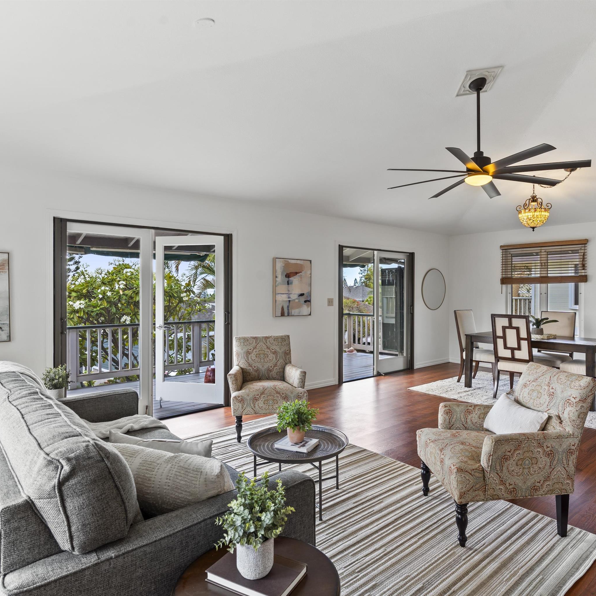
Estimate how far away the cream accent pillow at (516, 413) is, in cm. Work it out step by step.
Edge pixels: (492, 406), (542, 429)
Actual span ≈ 31.2 cm
Span in the image = √((542 − 492)² + (429 − 406)²) = 55 px
Focal length ≈ 430 px
Distance = focal length × actual span ÷ span in the image = 430 × 31.2 ÷ 55 = 243.9 cm
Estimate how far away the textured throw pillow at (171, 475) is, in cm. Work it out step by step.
Edge pixels: (108, 443), (233, 487)
Actual span ≈ 42.7 cm
Span in the image = √((233 − 108)² + (487 − 443)²) = 133 px
Distance = focal length × actual span ÷ span in the image = 430 × 42.7 ÷ 133 = 138.1 cm
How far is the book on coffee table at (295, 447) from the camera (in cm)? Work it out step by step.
Edge pixels: (275, 442), (316, 446)
Actual span ≈ 24.0 cm
Span in the image = √((316 − 275)² + (446 − 442)²) = 41 px
Distance = focal length × actual span ÷ span in the image = 430 × 24.0 ÷ 41 = 251.7 cm
